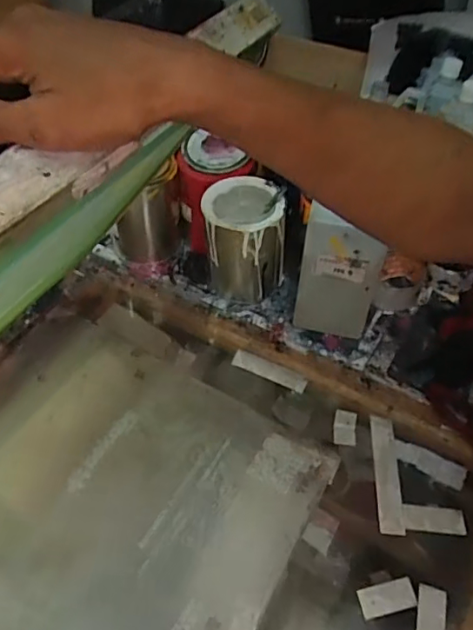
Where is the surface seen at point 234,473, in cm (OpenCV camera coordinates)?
(-0.3, 17.7, 62.7)

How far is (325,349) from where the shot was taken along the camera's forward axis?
0.742 metres

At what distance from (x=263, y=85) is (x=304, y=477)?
0.454 meters

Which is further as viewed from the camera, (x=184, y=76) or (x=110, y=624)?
(x=110, y=624)

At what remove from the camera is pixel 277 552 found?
22.40 inches

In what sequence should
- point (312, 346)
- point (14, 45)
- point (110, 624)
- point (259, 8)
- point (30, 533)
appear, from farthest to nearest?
point (312, 346)
point (30, 533)
point (110, 624)
point (259, 8)
point (14, 45)

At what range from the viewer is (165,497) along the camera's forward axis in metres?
0.604

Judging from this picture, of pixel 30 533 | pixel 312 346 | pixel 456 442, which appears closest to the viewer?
pixel 30 533

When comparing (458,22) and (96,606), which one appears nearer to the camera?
(96,606)

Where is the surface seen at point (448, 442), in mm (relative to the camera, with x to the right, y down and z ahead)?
(245, 148, 657)

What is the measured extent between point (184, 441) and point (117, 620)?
7.56 inches

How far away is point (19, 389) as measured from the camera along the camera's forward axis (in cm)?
67.8

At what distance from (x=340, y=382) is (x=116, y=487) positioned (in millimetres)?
297

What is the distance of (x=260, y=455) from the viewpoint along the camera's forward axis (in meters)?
0.642

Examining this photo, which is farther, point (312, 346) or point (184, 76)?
point (312, 346)

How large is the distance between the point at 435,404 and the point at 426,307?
0.159 meters

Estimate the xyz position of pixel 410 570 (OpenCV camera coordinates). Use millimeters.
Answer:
(174, 255, 566)

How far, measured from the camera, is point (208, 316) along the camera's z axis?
781mm

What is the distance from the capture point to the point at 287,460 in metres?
0.639

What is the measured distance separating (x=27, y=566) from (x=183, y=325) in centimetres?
36.2

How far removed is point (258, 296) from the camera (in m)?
0.791

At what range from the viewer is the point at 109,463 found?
0.627 meters

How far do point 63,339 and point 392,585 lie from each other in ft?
1.578
